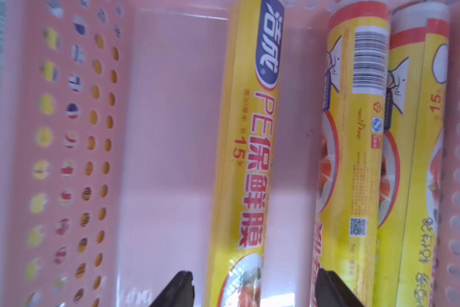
how far the pink basket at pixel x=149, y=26 from gripper fingers
Answer in centimetres. Tell me briefly. Answer: Around 18.6 cm, I'd say.
Figure out the distance from the fingertips to the yellow plastic wrap roll at pixel x=249, y=100. Answer in centimetres. Tell me briefly. Answer: 9.7 cm.
